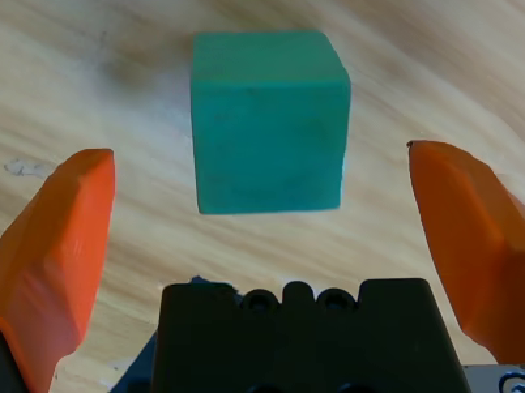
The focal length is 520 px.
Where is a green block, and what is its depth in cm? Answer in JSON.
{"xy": [272, 93], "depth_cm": 12.7}
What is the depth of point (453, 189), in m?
0.12
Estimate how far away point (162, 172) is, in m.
0.18
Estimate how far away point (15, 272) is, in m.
0.09
